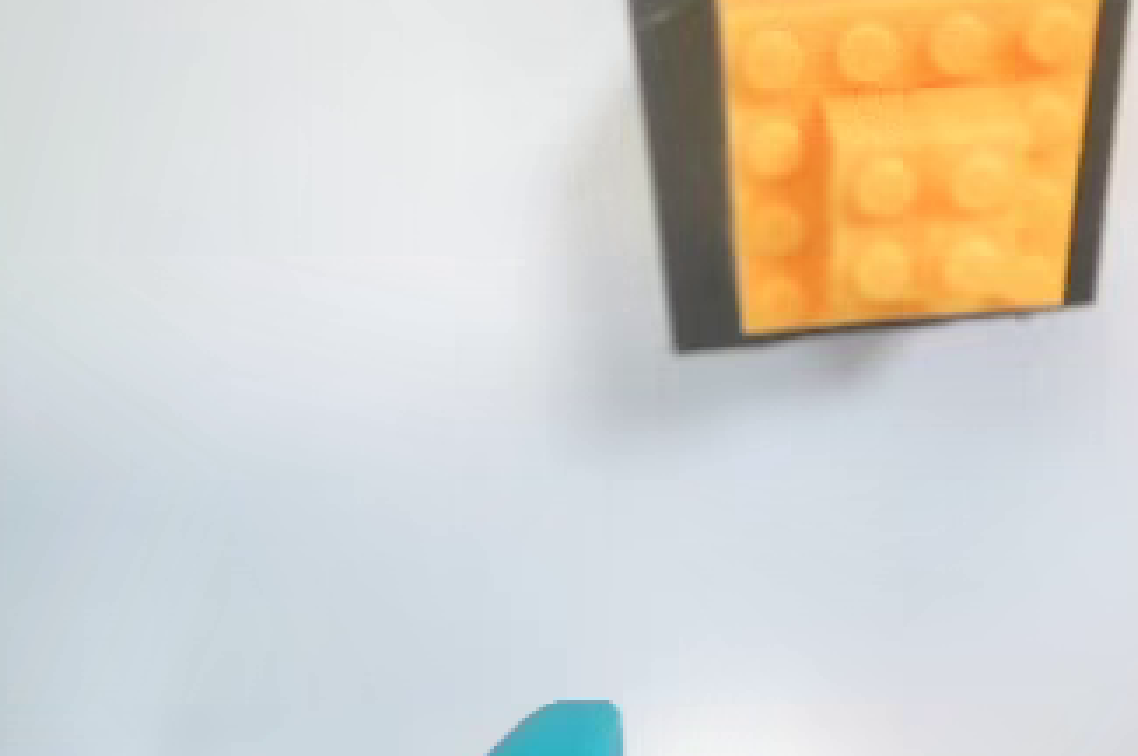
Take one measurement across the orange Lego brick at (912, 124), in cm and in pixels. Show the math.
Real size ≈ 2.9 cm
Edges: (730, 142), (1082, 109)
Size in the image = √((1082 - 730)² + (142 - 109)²) = 354 px
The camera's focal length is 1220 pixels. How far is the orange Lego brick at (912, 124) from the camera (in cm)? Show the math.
Distance = focal length · real size / size in the image = 1220 · 2.9 / 354 = 10.0 cm
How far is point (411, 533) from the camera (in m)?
0.150
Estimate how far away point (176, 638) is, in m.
0.158
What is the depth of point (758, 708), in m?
0.172
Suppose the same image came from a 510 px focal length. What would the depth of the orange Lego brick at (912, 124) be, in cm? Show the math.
Distance = focal length · real size / size in the image = 510 · 2.9 / 354 = 4.2 cm
